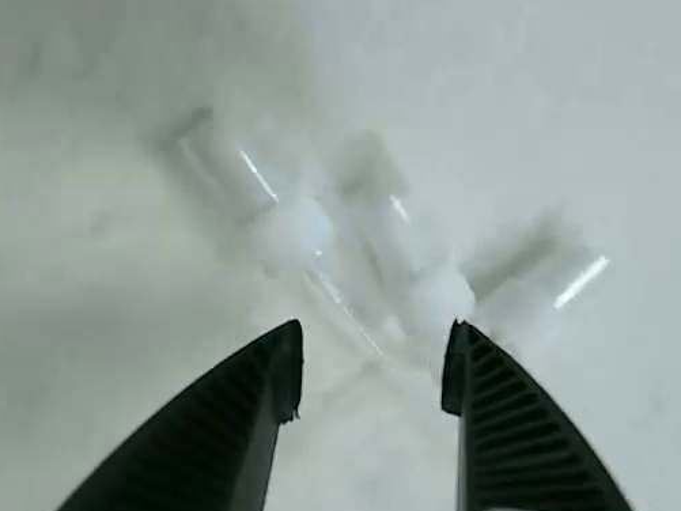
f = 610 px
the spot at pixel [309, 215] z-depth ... 0.21 meters
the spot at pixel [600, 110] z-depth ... 0.23 meters
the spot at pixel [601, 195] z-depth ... 0.24 meters
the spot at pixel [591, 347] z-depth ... 0.25 meters
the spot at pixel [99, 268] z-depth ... 0.20 meters
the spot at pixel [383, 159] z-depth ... 0.21 meters
